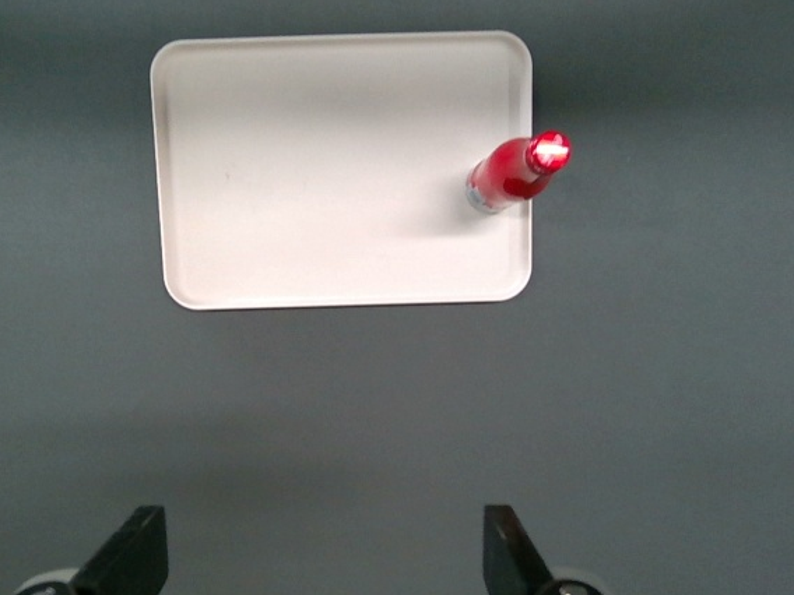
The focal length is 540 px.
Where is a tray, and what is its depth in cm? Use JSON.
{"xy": [319, 176], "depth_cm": 54.9}
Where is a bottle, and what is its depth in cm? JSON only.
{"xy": [515, 171], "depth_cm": 40.8}
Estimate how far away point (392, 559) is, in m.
0.601
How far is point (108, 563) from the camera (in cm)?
10.9
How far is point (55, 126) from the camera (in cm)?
54.1
